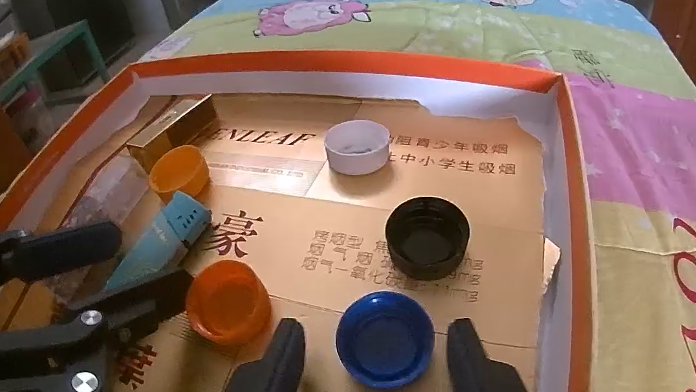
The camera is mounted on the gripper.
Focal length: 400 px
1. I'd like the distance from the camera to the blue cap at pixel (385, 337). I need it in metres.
Seen from the camera, the blue cap at pixel (385, 337) lies at a depth of 0.123 metres.
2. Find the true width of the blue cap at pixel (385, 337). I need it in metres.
The estimated width of the blue cap at pixel (385, 337) is 0.030 metres.
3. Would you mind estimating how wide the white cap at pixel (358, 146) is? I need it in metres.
Side to side, the width of the white cap at pixel (358, 146) is about 0.030 metres.
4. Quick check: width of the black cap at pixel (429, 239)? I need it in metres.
The true width of the black cap at pixel (429, 239) is 0.030 metres.
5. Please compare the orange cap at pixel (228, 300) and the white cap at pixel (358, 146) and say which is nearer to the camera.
Between the orange cap at pixel (228, 300) and the white cap at pixel (358, 146), the lens is nearest to the orange cap.
